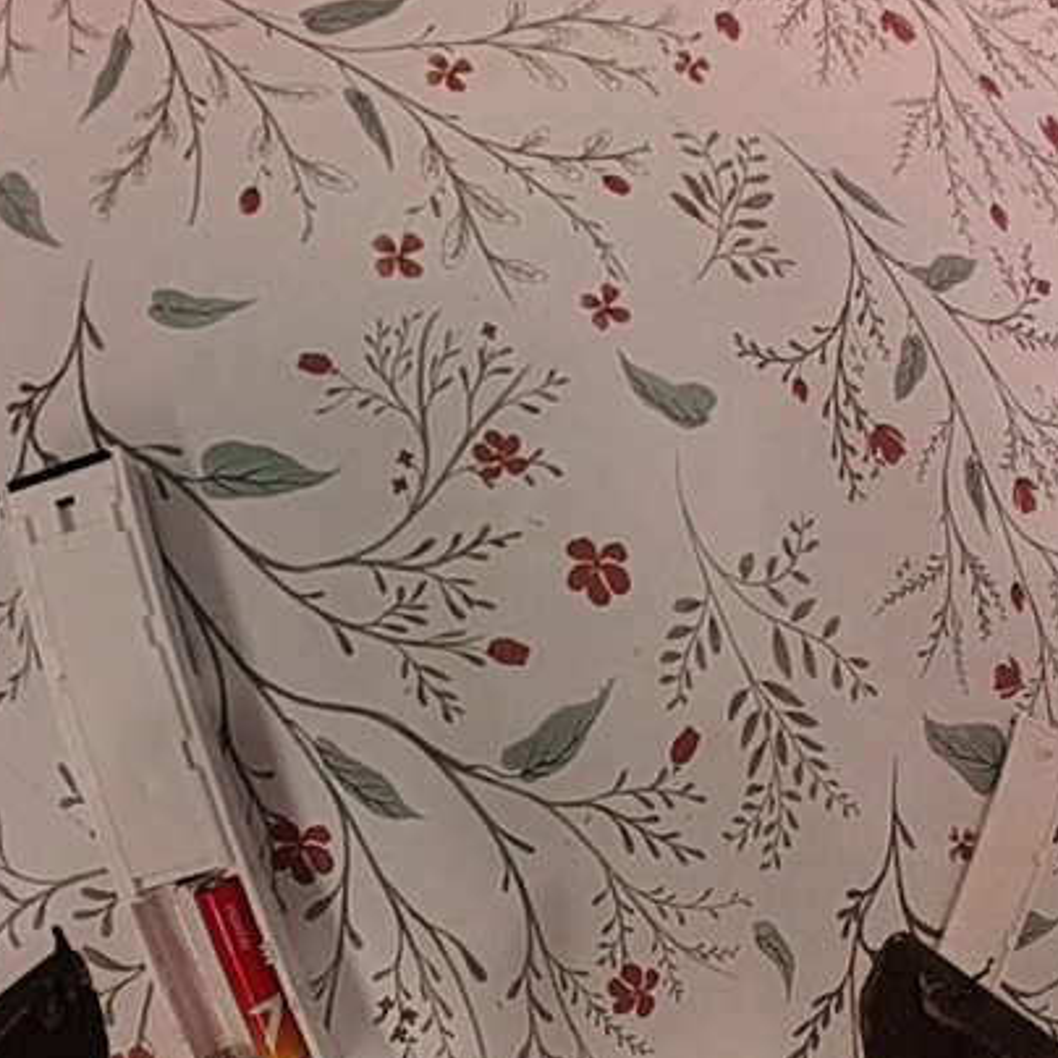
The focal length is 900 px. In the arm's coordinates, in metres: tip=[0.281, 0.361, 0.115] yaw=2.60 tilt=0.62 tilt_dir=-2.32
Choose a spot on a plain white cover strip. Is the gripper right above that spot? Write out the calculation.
Plain white cover strip: pixel (1022, 815)
Spot straight below the gripper: (414, 850)
Offset right in the image ≈ 0.174 m
Offset up in the image ≈ -0.008 m (measured parallel to the ground, though from here the point appears above the landing spot)
Image right, in the arm's axes = (cos(yaw), sin(yaw)) = (cos(2.60), sin(2.60)) = (-0.857, 0.516)
Image up, in the arm's axes = (-sin(yaw), cos(yaw)) = (-0.516, -0.857)
Move = offset right × image right + offset up × image up = 0.174 × (-0.857, 0.516) + (-0.008) × (-0.516, -0.857) = (-0.145, 0.097) m
New position = tip + move = (0.281, 0.361) + (-0.145, 0.097) = (0.136, 0.458) m
Length of the move = √((-0.145)² + 0.097²) = 0.174 m
Lined up (within 0.02 m)? 0.174 ≥ 0.02, so no
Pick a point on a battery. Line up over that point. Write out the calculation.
Battery: pixel (223, 904)
Spot straight below the gripper: (414, 850)
Offset right in the image ≈ -0.041 m
Offset up in the image ≈ -0.008 m
Image right, in the arm's axes = (cos(yaw), sin(yaw)) = (cos(2.60), sin(2.60)) = (-0.857, 0.516)
Image up, in the arm's axes = (-sin(yaw), cos(yaw)) = (-0.516, -0.857)
Move = offset right × image right + offset up × image up = -0.041 × (-0.857, 0.516) + (-0.008) × (-0.516, -0.857) = (0.039, -0.014) m
New position = tip + move = (0.281, 0.361) + (0.039, -0.014) = (0.320, 0.347) m
Length of the move = √(0.039² + (-0.014)²) = 0.041 m
Lined up already (within 0.02 m)? 0.041 ≥ 0.02, so no
